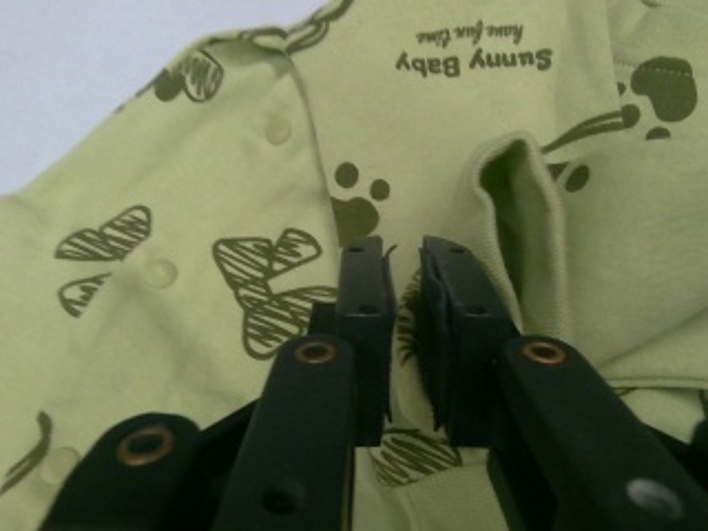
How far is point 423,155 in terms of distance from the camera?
5.79 inches

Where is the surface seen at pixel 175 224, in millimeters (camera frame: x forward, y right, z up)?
(154, -57, 13)

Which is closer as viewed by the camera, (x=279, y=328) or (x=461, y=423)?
(x=461, y=423)

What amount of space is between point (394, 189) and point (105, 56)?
0.454ft

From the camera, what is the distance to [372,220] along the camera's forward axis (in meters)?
0.14

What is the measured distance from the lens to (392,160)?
0.15 meters

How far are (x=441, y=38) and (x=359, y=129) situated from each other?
42 millimetres

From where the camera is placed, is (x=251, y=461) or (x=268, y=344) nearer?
(x=251, y=461)

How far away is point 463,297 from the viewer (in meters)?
0.08

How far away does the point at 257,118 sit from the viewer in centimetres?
16.3

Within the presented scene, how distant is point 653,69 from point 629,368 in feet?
0.35

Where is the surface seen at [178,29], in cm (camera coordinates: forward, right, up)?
(19.7, -7.2, 9.6)

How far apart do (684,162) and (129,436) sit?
0.406 feet

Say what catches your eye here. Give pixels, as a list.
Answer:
- sleeve cuff (521, 211)

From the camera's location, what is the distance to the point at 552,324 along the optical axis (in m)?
0.10

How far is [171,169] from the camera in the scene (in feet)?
0.54

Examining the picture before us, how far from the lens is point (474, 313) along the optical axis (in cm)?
8.0

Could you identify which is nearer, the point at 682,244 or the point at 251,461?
the point at 251,461
